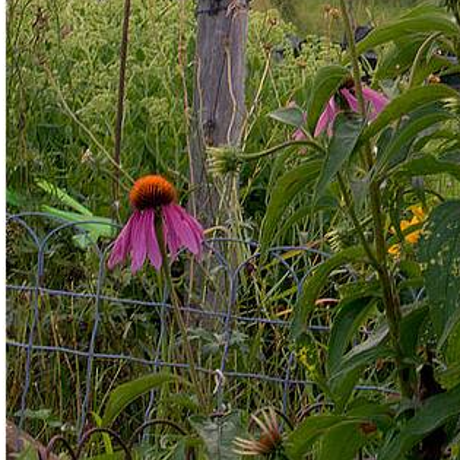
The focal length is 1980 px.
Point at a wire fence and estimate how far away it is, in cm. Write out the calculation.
Pixel: (140, 326)
Edge pixels: (9, 317), (327, 329)
Apparent size = √((327 − 9)² + (329 − 317)²) = 318 px
Actual size ≈ 47.7 cm
Distance from the camera = focal length × actual size ÷ apparent size = 1980 × 47.7 ÷ 318 = 297.0 cm
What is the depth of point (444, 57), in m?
1.980
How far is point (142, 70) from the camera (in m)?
3.627
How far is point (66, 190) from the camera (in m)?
3.433
